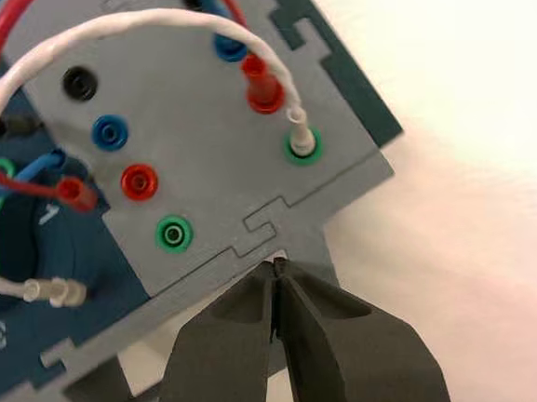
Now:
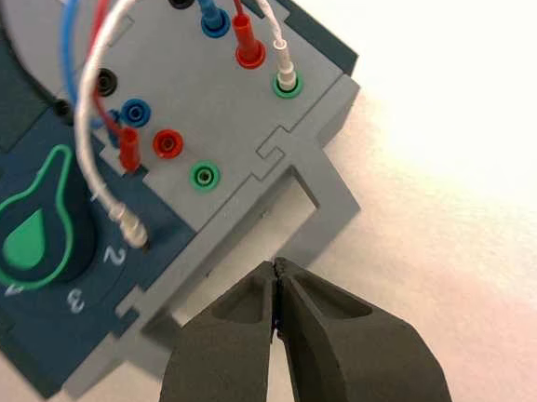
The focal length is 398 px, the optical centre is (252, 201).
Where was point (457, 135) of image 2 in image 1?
out of view
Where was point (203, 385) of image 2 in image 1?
on the gripper
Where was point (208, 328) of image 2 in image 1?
on the gripper
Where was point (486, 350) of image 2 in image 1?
out of view
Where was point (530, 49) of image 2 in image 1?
out of view
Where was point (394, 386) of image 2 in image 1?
on the gripper
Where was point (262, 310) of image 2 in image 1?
on the gripper
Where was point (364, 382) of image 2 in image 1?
on the gripper
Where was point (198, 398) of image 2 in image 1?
on the gripper
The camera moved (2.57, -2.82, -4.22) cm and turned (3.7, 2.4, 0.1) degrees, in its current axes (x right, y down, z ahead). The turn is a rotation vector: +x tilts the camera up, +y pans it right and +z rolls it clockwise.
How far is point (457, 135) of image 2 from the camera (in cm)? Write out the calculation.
Match in image 1: out of view, so can't triangulate
Depth ≈ 25.6 cm
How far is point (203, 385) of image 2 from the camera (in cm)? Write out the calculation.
Match in image 1: it moves with the camera, so can't triangulate
Depth ≈ 7.0 cm
